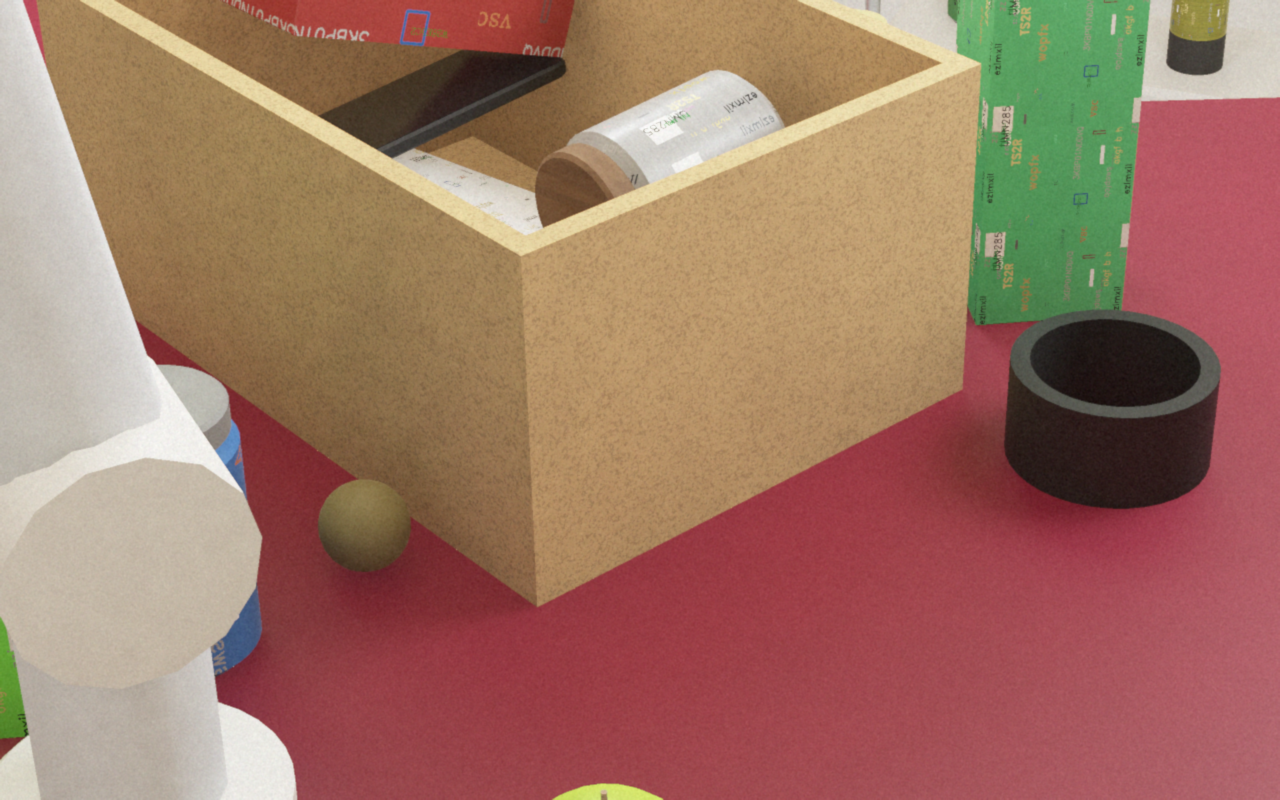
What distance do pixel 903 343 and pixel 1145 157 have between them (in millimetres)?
313

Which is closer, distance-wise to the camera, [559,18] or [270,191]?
[270,191]

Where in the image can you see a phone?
(441, 98)

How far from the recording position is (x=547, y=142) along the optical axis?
1428mm

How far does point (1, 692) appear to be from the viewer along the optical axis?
1031 millimetres

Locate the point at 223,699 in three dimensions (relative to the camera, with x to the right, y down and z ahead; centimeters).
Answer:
(-16.9, 12.1, 106.3)

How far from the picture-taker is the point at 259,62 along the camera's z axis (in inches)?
53.71

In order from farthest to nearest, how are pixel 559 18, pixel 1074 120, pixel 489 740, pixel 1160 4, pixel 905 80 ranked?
1. pixel 1160 4
2. pixel 559 18
3. pixel 1074 120
4. pixel 905 80
5. pixel 489 740

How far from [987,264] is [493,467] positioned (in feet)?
1.02

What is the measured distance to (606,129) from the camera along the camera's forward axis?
1188 millimetres

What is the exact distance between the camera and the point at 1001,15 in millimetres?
1214

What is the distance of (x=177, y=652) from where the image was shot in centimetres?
88.4

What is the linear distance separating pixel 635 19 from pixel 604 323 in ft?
1.00

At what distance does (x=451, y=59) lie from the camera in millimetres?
1370

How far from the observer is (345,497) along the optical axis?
1116 mm

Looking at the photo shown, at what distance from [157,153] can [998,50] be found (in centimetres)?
39.7

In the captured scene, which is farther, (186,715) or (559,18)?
(559,18)

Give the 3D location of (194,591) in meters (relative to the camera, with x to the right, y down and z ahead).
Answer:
(-0.148, 0.064, 0.875)
